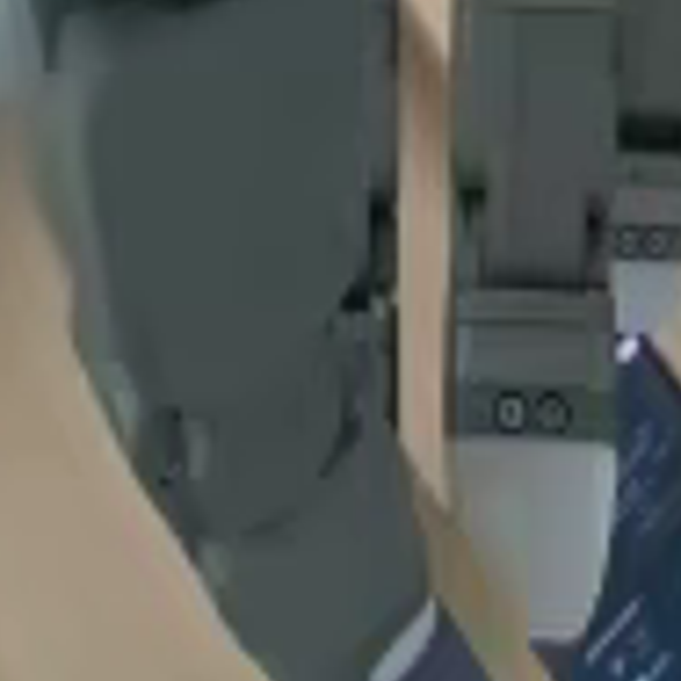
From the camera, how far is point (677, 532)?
0.90 meters

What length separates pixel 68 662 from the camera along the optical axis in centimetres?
269.0

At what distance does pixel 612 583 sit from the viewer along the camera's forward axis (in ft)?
2.99

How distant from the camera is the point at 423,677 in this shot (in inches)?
37.24

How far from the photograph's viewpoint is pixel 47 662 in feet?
8.84

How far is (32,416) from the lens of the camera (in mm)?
2779

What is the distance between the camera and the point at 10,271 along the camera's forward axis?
9.293ft

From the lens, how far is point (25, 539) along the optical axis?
8.989ft

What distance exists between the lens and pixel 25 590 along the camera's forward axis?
2723 millimetres
